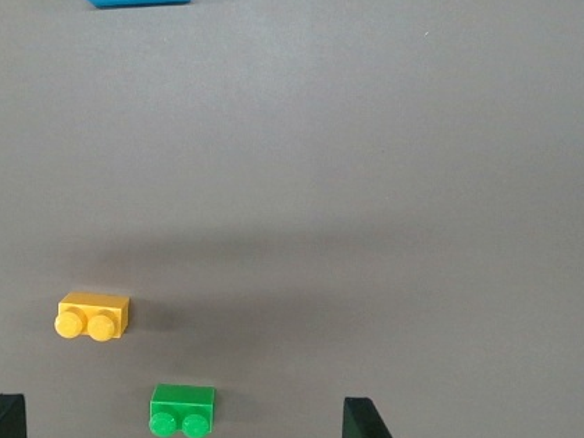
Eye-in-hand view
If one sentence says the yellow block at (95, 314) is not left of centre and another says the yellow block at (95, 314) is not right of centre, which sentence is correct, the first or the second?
the second
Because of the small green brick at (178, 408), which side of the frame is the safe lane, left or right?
right
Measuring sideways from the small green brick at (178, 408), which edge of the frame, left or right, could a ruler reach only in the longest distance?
right
